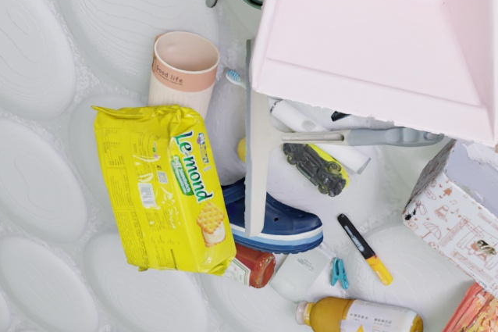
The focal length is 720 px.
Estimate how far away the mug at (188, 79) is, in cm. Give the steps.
Edge pixels: (190, 32), (173, 104)
Physical span ≈ 9.8 cm
Span in the image = √((190 − 173)² + (104 − 32)²) = 74 px
Depth = focal length × physical span ÷ span in the image = 720 × 9.8 ÷ 74 = 95.4 cm
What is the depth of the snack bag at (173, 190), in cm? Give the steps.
Edge pixels: (144, 106), (185, 272)
Physical span ≈ 22.2 cm
Span in the image = √((185 − 144)² + (272 − 106)²) = 171 px
Depth = focal length × physical span ÷ span in the image = 720 × 22.2 ÷ 171 = 93.5 cm
